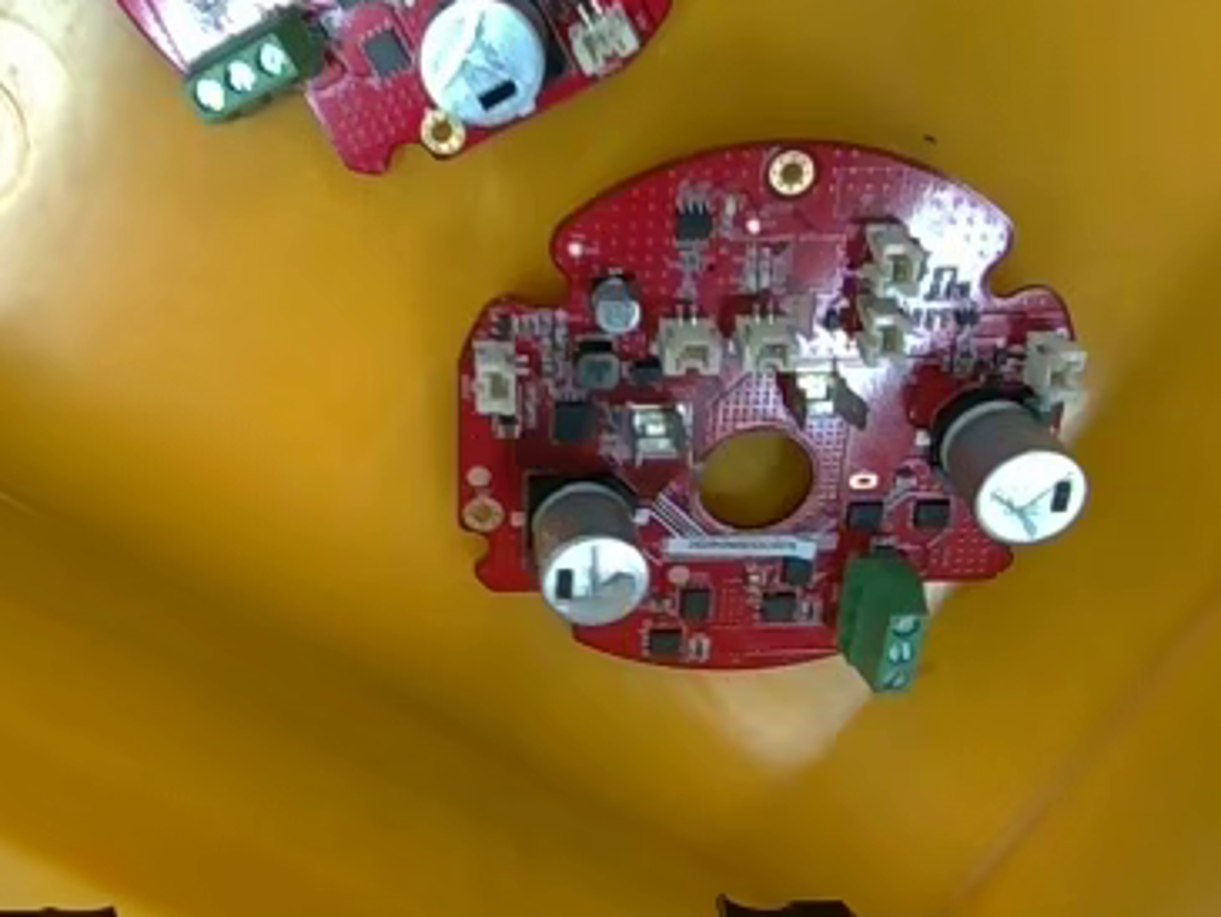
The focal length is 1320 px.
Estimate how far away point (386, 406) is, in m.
0.207
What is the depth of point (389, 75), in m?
0.186
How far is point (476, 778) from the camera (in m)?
0.216
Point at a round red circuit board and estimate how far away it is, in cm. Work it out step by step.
Position in the image: (837, 302)
Endpoints: (459, 406), (1068, 406)
Span in pixels = 1068 - 459 = 609 px
Real span ≈ 9.2 cm
Depth = focal length * real span / span in pixels = 1320 * 9.2 / 609 = 19.9 cm
